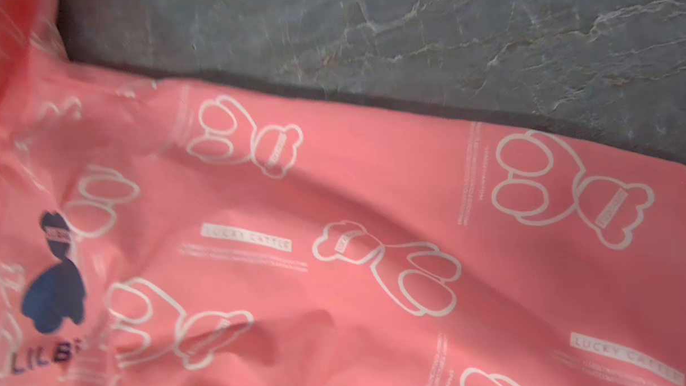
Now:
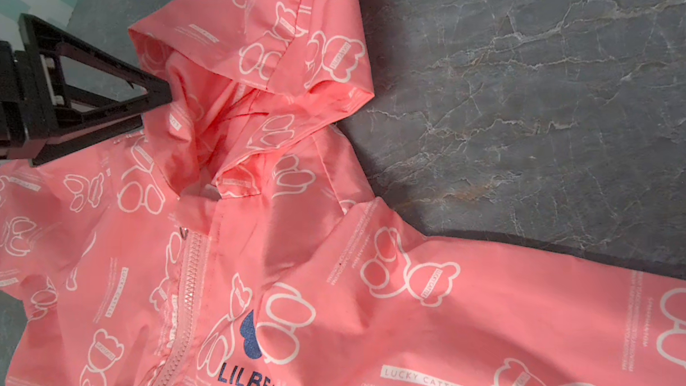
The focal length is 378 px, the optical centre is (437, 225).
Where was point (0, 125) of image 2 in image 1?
moved
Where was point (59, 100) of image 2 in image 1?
moved
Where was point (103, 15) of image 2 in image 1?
out of view
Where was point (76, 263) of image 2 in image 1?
out of view
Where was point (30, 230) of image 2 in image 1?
out of view
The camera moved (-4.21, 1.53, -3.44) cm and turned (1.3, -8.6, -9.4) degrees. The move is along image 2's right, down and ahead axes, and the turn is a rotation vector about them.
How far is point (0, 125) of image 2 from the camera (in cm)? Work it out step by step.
In image 1: it moved, so can't triangulate
Depth: about 22.1 cm
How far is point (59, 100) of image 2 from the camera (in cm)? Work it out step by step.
In image 1: it moved, so can't triangulate
Depth: about 24.7 cm
